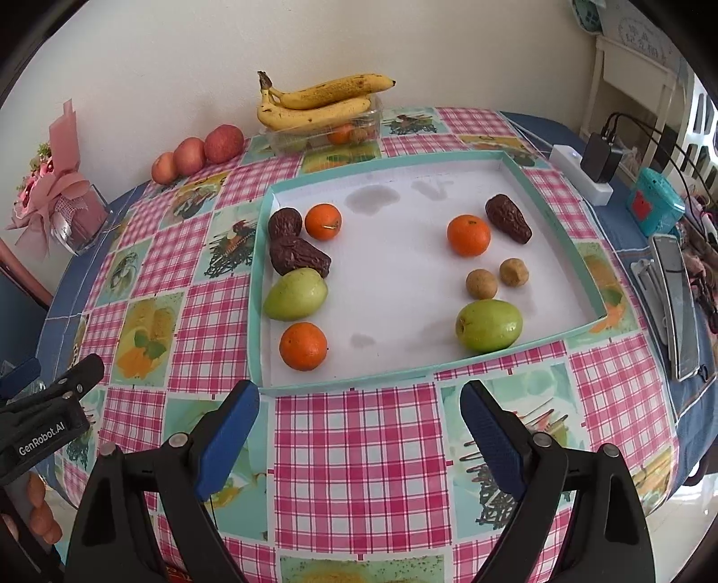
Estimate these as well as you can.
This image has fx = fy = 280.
Which of these two is further from the camera: pixel 331,176, pixel 422,257?
Pixel 331,176.
Estimate how far from the lens pixel 539,189 is. Report lengths in centimeters. No need to be exact. Spell it out.
Twenty-seven centimetres.
Tell me which of pixel 284,515 and pixel 260,320 is more distant from the lens.
Pixel 260,320.
Measure the straight-line distance from pixel 539,189 to pixel 163,157. Report lengths in centimeters. No need to be exact. Spell it out.
Sixty-six centimetres.
between pixel 163,157 and pixel 400,410 which is further from camera
Pixel 163,157.
